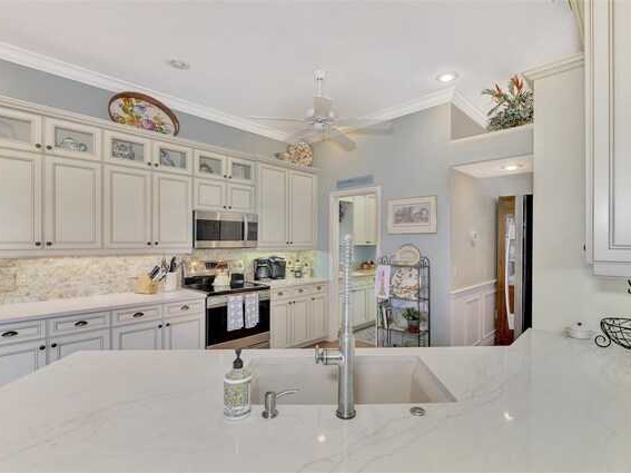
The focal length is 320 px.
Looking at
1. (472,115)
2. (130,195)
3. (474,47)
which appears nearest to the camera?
(474,47)

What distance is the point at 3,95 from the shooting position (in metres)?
2.71

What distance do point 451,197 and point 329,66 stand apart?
1758mm

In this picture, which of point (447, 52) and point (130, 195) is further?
point (130, 195)

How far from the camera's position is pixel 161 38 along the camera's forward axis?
2.49 metres

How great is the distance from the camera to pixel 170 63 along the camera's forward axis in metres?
2.84

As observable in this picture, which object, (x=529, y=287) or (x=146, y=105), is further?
(x=146, y=105)

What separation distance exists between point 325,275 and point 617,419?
12.4 ft

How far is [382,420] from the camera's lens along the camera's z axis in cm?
89

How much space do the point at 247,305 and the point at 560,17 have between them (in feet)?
11.7

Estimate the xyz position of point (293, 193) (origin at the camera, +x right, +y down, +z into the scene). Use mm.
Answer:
(-287, -581, 4336)

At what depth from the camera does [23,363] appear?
7.79ft

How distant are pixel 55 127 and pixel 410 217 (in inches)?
132

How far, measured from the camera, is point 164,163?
3.31 metres

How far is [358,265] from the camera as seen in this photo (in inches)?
227

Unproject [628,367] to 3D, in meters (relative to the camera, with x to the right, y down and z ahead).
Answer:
(1.25, 0.52, 1.22)

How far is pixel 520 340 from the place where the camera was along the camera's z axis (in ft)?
5.34

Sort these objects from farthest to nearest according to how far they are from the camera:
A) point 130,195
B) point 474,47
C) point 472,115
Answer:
point 472,115 > point 130,195 > point 474,47

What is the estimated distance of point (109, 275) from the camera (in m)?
3.17

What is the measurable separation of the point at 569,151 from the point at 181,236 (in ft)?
10.7

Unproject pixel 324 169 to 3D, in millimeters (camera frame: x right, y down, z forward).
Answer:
(137, -941, 4542)

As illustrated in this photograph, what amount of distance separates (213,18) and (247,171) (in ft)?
6.08

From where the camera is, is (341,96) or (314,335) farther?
(314,335)
